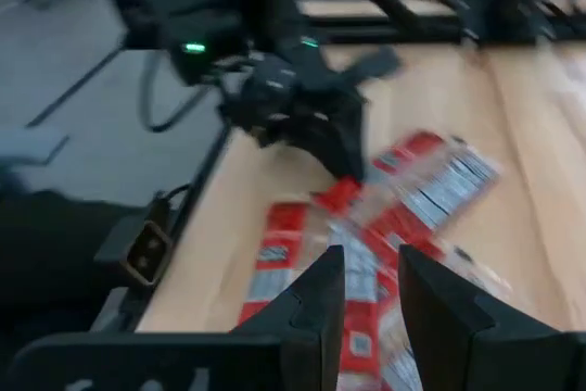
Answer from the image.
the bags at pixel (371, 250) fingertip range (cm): 19
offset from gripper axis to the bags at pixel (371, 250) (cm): right by 1, then down by 9
